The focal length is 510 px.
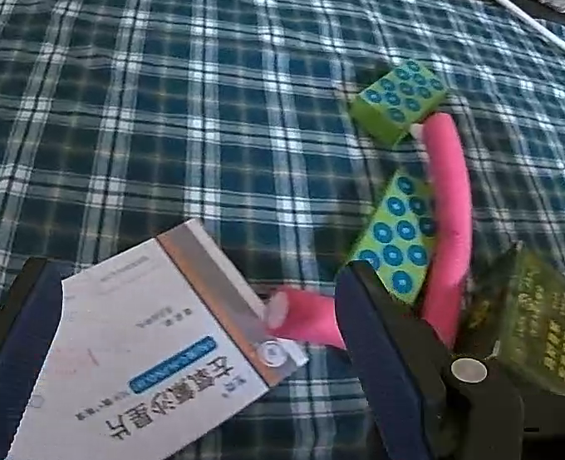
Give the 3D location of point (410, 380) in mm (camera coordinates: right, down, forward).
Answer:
(22, 26, 84)

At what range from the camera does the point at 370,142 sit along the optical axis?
9.81 inches

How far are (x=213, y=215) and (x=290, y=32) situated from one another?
0.451 feet

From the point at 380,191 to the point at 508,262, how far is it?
0.228 ft

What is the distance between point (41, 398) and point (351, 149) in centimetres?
17.6

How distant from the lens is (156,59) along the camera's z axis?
0.781 feet

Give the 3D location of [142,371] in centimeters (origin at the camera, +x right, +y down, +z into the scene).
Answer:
(-3.9, 4.2, 14.1)

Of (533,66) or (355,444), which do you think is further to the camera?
(533,66)

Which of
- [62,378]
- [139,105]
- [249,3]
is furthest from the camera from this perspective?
[249,3]

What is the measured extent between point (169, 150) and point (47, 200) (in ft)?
0.186

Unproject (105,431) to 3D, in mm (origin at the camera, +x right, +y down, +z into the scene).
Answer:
(-46, 57, 128)

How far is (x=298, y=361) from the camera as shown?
0.159 m

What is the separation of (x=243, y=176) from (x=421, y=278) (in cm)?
8.5

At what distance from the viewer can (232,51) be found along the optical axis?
257 mm

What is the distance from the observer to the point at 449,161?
0.676 ft

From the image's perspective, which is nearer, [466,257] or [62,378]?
[62,378]

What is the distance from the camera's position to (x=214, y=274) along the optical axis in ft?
0.544

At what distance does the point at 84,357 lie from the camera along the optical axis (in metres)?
0.136

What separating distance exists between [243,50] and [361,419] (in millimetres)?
191

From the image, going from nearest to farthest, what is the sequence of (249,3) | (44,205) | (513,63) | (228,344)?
(228,344) < (44,205) < (249,3) < (513,63)

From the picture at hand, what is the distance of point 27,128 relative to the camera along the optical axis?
194 millimetres

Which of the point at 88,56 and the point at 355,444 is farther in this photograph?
the point at 88,56

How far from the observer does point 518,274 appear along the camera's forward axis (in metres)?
0.184
